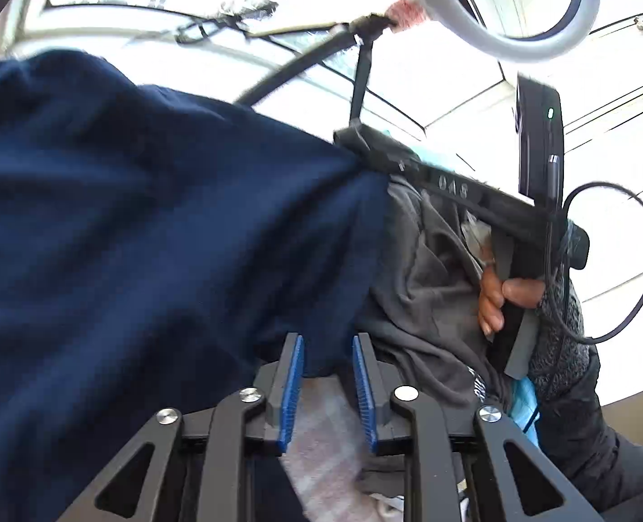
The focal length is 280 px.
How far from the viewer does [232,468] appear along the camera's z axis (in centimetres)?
4.4

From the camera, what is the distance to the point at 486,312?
18.3 centimetres

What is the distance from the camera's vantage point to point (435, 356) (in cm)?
16.6

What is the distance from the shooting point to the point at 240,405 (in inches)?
2.55

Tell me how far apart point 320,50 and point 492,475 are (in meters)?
0.255

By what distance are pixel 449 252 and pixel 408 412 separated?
0.170m

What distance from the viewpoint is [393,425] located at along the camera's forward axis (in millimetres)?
62

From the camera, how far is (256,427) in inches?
2.40

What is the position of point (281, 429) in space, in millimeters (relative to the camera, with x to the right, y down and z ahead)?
(-10, 43, 61)

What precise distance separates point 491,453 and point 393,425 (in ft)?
0.089

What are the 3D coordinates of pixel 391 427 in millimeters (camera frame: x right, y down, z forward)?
(18, 43, 61)

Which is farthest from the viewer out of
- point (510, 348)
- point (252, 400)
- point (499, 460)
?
point (510, 348)

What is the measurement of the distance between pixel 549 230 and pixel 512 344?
99 mm

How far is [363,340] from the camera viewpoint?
0.327 feet

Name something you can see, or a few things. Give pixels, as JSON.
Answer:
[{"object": "navy garment", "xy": [152, 233]}]

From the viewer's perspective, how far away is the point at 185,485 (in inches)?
1.83

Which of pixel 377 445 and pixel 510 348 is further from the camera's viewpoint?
pixel 510 348

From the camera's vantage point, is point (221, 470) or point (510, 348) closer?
point (221, 470)
